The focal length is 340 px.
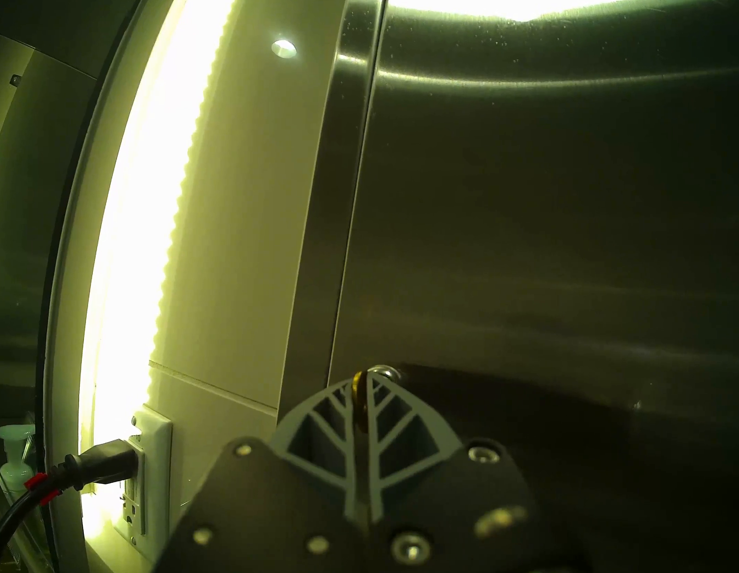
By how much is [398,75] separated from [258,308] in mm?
135

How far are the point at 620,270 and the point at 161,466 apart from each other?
0.863 feet

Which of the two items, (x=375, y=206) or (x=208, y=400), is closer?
(x=375, y=206)

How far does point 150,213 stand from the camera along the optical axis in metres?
0.231

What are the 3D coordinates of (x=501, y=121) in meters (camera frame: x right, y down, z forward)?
(0.053, -0.066, 0.128)

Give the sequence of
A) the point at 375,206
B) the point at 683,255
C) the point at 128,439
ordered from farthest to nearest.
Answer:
the point at 128,439 → the point at 375,206 → the point at 683,255

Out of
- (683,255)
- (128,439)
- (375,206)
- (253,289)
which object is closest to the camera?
(683,255)

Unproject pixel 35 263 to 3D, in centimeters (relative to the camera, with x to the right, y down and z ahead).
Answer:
(-20.3, -1.5, 16.8)

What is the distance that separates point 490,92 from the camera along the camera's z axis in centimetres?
13.2

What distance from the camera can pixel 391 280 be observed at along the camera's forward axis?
14.1cm

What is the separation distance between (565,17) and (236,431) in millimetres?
253

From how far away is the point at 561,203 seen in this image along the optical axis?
11.6 cm

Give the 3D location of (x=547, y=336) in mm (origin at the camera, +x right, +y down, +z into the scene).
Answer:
(62, 17, 113)

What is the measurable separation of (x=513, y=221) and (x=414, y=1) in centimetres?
12.8

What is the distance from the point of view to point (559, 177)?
11.7cm

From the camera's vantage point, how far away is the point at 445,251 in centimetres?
13.2

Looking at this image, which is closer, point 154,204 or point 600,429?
point 600,429

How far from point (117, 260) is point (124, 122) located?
0.098m

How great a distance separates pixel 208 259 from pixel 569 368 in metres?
0.194

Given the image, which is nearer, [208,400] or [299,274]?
[299,274]

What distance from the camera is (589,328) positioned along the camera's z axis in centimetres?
10.8

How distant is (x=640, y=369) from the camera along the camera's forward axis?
0.099m

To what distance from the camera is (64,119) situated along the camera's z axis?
0.568 ft
